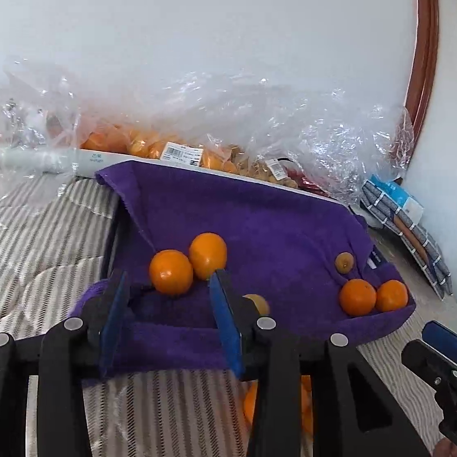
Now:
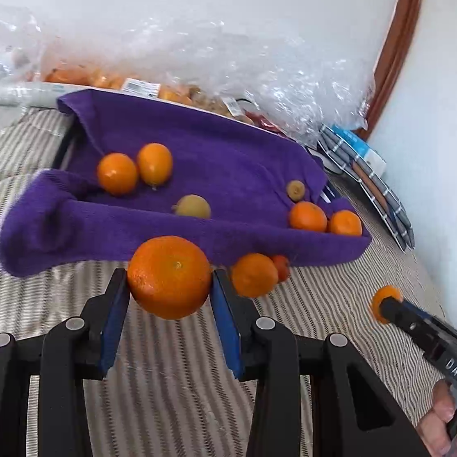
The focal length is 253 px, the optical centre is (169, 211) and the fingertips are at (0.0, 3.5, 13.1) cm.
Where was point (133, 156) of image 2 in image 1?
[186, 250]
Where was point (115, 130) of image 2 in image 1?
[162, 210]
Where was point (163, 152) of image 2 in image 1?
[217, 241]
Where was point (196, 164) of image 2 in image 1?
[246, 244]
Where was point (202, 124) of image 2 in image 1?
[249, 195]
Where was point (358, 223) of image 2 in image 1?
[404, 292]
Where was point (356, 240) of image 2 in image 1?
[402, 311]
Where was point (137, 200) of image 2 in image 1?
[193, 298]
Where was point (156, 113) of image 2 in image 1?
[202, 187]
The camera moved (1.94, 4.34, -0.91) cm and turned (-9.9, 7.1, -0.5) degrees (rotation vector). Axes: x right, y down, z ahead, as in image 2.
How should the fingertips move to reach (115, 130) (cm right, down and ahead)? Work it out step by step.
In image 1: (162, 210)
Lens distortion: too large to triangulate
Depth ≈ 27.0 cm
Right of the camera ≈ -6.1 cm
Down from the camera ≈ -9.2 cm
Offset = (right, down, depth) - fingertips = (-6.1, -9.2, 27.0) - (0.0, 3.5, 13.1) = (-6.1, -12.7, 13.9) cm
Between the fingers? no
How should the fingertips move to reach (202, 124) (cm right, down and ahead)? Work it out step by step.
In image 1: (249, 195)
Lens distortion: too large to triangulate
Depth ≈ 31.7 cm
Right of the camera ≈ 4.3 cm
Down from the camera ≈ -11.5 cm
Offset = (right, down, depth) - fingertips = (4.3, -11.5, 31.7) - (0.0, 3.5, 13.1) = (4.3, -15.0, 18.6) cm
Between the fingers? no
